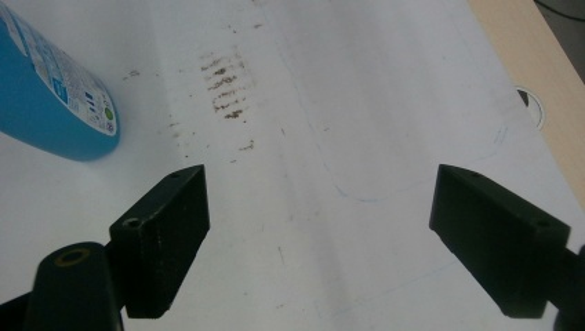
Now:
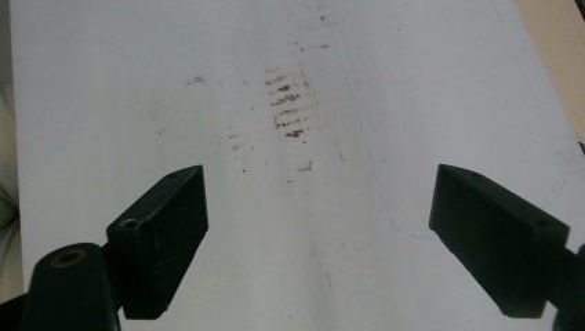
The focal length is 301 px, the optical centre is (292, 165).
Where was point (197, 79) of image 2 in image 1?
[133, 73]
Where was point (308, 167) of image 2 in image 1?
[250, 145]
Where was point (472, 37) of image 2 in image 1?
[404, 0]
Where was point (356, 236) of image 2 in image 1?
[304, 207]
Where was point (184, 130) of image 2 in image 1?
[124, 124]
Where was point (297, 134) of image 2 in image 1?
[236, 115]
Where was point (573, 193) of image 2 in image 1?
[516, 140]
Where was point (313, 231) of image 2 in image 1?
[261, 206]
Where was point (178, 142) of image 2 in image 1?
[120, 137]
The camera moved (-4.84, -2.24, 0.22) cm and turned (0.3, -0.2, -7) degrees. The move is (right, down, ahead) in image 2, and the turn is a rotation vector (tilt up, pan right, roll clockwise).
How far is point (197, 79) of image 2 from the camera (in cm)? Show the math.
Same point in image 1: (133, 73)
Lens distortion: small
Without the rotation = (133, 73) rotated by (-0.3, 0.2, 7) degrees = (147, 56)
Disparity in x = 147 - 197 = -50 px
Pixels from centre = 147 - 292 = -145 px
Depth = (focal length · move right - pixels from centre · move ahead) / disparity = (301 · (-4.84) - (-145) · 0.22) / (-50) = (-1456.84 - (-31.9)) / (-50) = -1424.94 / (-50) = 28.5 cm
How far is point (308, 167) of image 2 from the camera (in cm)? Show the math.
Same point in image 1: (250, 145)
Lens distortion: small
Without the rotation = (250, 145) rotated by (-0.3, 0.2, 7) degrees = (254, 142)
Disparity in x = 254 - 308 = -54 px
Pixels from centre = 254 - 292 = -38 px
Depth = (focal length · move right - pixels from centre · move ahead) / disparity = (301 · (-4.84) - (-38) · 0.22) / (-54) = (-1456.84 - (-8.36)) / (-54) = -1448.48 / (-54) = 26.8 cm
